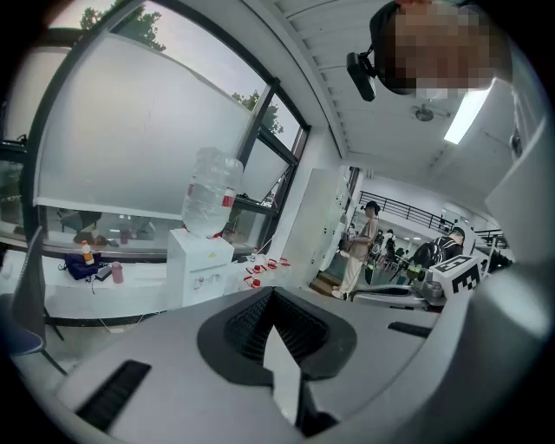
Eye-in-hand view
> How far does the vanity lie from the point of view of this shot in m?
This photo doesn't show any vanity.
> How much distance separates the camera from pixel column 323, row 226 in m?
Its depth is about 1.58 meters.
